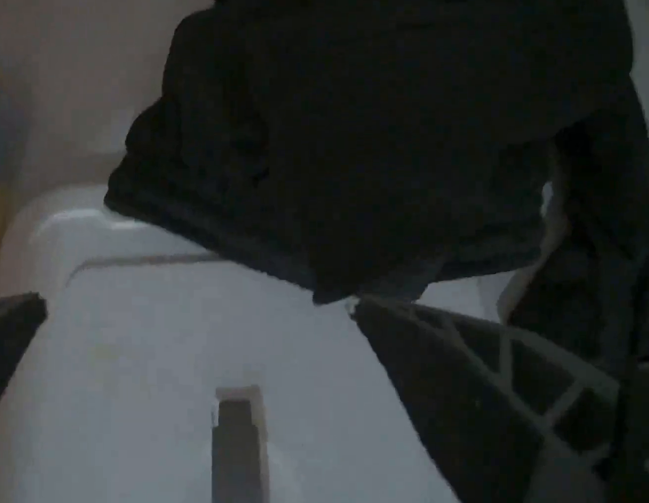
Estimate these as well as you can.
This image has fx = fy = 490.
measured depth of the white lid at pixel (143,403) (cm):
27.3
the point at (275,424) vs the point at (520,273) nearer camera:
point at (275,424)
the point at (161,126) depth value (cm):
28.8
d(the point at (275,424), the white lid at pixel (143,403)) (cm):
7.6
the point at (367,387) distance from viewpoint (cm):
29.3
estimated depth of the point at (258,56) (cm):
25.8
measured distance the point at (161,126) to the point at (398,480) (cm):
24.8
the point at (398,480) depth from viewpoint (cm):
28.2
